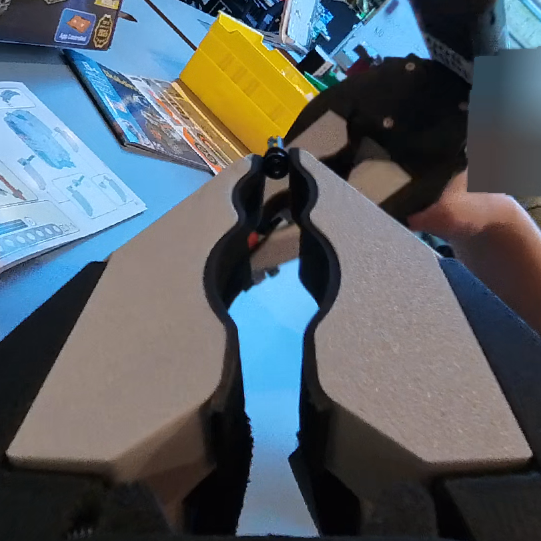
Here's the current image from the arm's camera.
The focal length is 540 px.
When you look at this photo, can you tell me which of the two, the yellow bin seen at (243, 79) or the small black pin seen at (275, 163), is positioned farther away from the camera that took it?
The yellow bin
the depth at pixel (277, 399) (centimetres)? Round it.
34cm
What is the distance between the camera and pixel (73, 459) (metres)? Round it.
0.07m
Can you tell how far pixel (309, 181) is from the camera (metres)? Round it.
0.12m
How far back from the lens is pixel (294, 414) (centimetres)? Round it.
35cm
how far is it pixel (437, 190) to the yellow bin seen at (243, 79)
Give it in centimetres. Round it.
46cm
